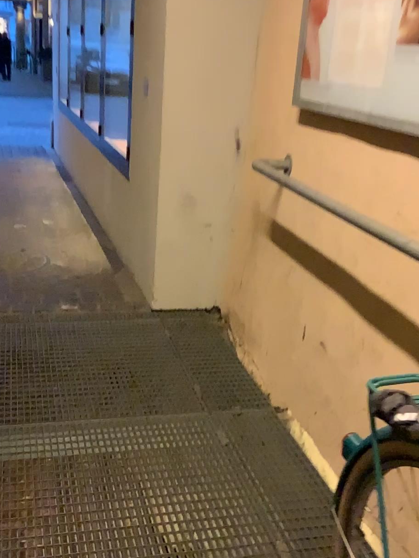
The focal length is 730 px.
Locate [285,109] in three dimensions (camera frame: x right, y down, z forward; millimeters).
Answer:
(322, -714, 3064)

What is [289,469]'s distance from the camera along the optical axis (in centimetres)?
238

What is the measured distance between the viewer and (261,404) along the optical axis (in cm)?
285

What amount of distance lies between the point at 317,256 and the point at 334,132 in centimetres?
45

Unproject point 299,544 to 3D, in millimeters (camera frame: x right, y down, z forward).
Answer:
(250, 739, 2002)

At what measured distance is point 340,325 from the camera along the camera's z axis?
247cm

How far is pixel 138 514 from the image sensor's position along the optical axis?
2098mm

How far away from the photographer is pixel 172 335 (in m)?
3.46

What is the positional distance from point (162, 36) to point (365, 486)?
8.29ft

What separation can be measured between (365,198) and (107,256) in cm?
242

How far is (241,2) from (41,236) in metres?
2.09

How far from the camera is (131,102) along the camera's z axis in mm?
4162

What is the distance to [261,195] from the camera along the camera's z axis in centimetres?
333

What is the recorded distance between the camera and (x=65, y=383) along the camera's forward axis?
2.87 metres

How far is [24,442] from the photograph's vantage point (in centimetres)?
243

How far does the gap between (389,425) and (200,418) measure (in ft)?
4.97

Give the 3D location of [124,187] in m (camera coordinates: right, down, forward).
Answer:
(-0.50, -0.53, 4.26)
